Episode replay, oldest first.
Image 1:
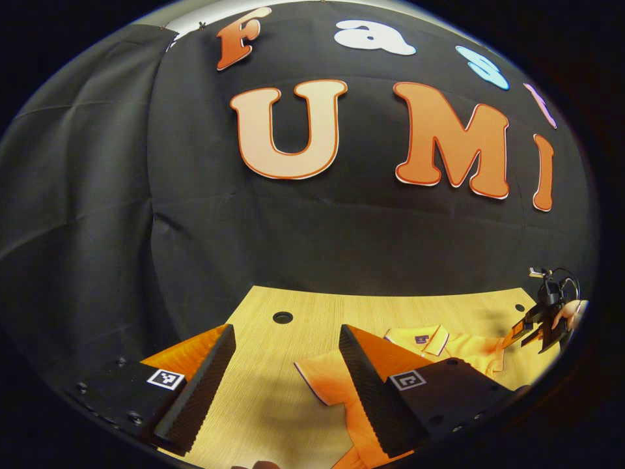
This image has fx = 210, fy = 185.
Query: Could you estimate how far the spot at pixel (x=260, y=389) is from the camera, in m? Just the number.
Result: 0.283
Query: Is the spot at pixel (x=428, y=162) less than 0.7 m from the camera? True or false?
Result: True.
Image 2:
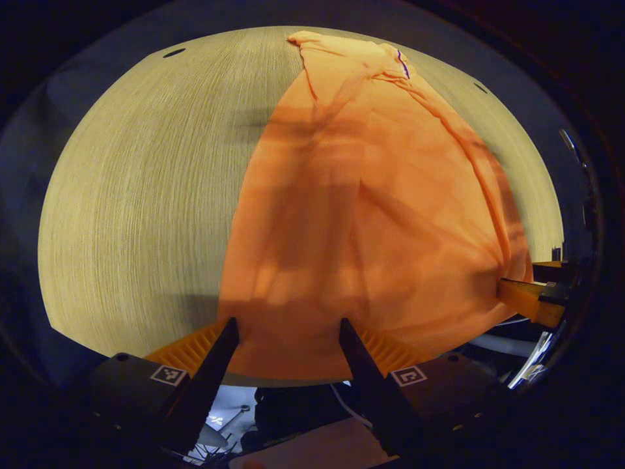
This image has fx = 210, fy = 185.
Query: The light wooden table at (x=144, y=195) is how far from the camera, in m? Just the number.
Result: 0.145
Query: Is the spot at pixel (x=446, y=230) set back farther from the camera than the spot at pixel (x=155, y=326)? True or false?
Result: True.
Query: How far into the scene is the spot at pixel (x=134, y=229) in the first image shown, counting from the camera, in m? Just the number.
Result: 0.450
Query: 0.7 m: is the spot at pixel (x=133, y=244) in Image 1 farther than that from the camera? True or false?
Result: False.
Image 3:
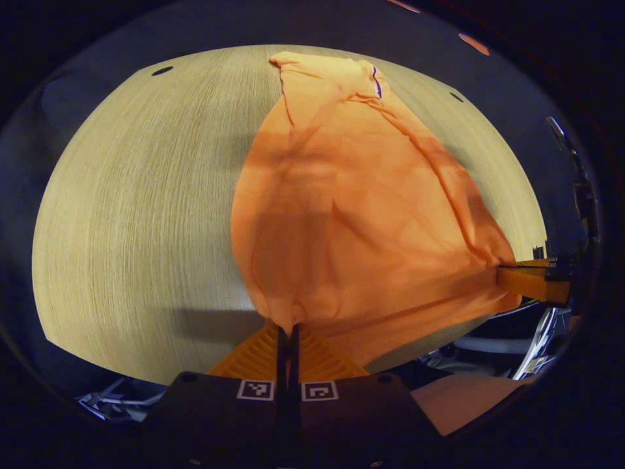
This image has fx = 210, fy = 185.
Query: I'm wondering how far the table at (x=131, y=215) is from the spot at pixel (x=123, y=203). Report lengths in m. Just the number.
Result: 0.024
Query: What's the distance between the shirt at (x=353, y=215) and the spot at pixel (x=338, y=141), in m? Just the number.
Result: 0.104
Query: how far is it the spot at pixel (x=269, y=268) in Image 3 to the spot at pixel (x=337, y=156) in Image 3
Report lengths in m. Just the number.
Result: 0.148
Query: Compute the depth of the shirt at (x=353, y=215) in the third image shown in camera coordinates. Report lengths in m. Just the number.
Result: 0.189
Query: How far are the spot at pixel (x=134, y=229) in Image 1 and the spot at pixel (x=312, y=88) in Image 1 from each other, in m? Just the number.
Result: 0.676
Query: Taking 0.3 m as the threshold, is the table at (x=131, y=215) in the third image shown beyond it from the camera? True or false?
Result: False.
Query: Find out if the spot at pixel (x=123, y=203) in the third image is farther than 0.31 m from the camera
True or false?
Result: False.
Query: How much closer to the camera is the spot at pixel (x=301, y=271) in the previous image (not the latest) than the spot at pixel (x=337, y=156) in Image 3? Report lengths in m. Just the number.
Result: 0.059
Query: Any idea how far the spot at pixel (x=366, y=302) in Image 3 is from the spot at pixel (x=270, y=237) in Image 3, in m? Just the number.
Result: 0.104
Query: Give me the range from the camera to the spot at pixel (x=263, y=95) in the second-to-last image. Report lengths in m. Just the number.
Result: 0.178
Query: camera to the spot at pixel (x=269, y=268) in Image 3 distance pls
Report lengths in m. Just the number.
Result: 0.161
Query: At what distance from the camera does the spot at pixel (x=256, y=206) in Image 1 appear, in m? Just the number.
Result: 0.593
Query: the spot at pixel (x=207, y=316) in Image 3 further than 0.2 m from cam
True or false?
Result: False.
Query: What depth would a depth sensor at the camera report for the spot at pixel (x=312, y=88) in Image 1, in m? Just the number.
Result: 0.417
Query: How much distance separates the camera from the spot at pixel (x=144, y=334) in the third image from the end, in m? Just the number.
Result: 0.452
